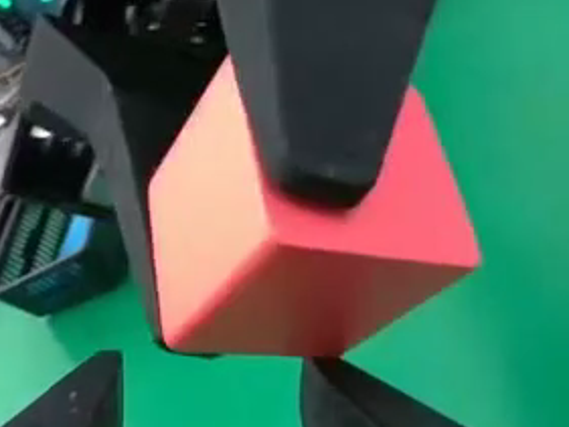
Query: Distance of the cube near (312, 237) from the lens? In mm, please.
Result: 71 mm
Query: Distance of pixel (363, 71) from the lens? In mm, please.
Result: 78 mm
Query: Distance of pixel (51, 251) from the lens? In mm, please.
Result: 559 mm
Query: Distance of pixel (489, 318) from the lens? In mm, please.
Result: 312 mm
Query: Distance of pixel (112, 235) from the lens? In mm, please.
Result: 486 mm
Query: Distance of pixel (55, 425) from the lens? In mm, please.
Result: 70 mm
